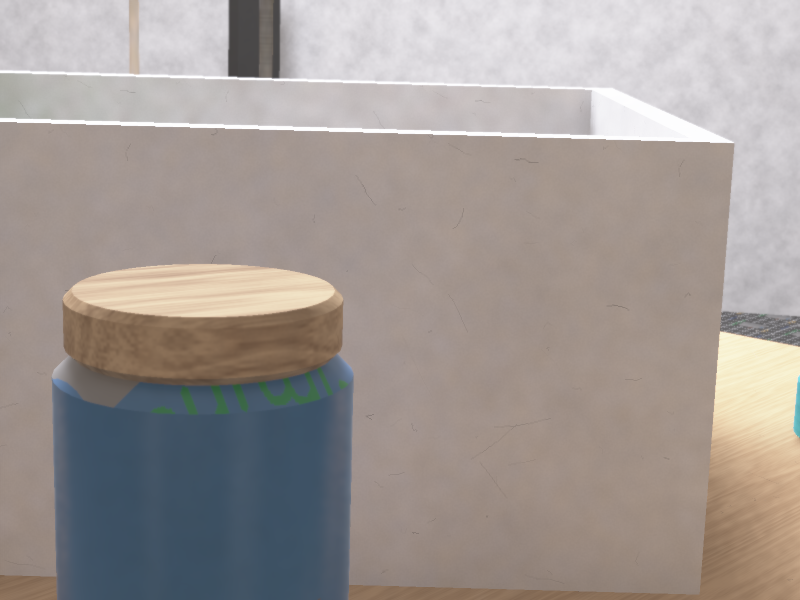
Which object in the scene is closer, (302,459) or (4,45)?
(302,459)

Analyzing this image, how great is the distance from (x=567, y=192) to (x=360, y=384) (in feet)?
0.335

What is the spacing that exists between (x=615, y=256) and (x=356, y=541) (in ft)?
0.469

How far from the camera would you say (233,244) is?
20.01 inches

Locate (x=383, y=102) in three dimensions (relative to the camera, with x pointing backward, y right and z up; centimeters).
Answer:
(-78.2, -0.9, 10.9)

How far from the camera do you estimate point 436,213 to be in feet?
1.659

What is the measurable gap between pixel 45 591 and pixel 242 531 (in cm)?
24.0

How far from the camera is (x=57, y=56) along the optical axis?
4163 mm

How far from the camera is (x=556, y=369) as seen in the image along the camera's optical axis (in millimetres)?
518

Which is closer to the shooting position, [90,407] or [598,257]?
[90,407]

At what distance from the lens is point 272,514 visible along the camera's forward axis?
0.311m

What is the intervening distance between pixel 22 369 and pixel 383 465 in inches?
5.37

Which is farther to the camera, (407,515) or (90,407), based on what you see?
(407,515)

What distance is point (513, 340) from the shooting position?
515 millimetres

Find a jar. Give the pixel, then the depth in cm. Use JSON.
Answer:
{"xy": [202, 437], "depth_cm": 30.2}

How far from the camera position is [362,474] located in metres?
0.526

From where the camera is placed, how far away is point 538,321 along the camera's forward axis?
51.4cm

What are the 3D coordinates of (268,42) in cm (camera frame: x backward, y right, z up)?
(-98.9, -9.1, 17.9)
